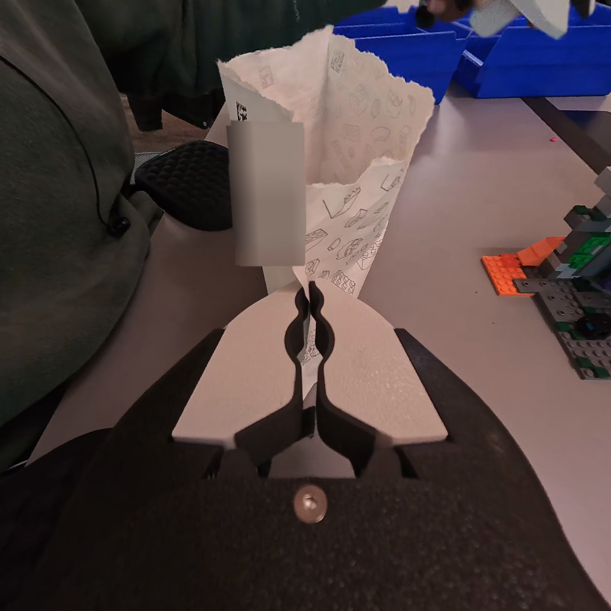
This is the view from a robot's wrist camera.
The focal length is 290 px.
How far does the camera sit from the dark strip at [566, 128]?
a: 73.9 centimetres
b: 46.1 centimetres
b

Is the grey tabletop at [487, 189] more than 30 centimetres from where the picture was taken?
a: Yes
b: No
a

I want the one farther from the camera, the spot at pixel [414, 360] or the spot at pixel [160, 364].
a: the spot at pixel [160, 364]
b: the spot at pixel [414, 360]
a

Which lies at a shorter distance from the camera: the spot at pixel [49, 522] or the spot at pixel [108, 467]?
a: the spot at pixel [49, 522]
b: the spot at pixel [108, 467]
b

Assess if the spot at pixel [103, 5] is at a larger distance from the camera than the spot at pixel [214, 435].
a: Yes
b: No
a

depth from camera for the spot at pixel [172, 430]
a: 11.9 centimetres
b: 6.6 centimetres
b

